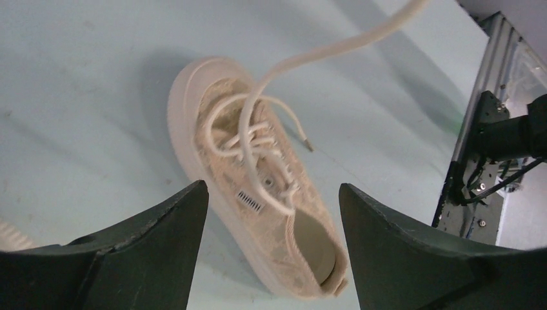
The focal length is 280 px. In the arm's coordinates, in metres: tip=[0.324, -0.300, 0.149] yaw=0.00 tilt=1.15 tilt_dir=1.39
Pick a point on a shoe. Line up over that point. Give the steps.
Shoe: pixel (230, 142)
Going straight down, the gripper lands at: (231, 200)
Offset right in the image ≈ -0.003 m
Offset up in the image ≈ 0.048 m
Image right, in the arm's axes = (cos(yaw), sin(yaw)) = (cos(0.00), sin(0.00)) = (1.000, 0.000)
Image up, in the arm's axes = (-sin(yaw), cos(yaw)) = (0.000, 1.000)
Move = offset right × image right + offset up × image up = -0.003 × (1.000, 0.000) + 0.048 × (0.000, 1.000) = (-0.003, 0.048) m
Goal = tip + move = (0.324, -0.300) + (-0.003, 0.048) = (0.321, -0.252) m
Length of the move = √((-0.003)² + 0.048²) = 0.048 m
Lined up before moving (within 0.02 m)? 0.048 ≥ 0.02, so no
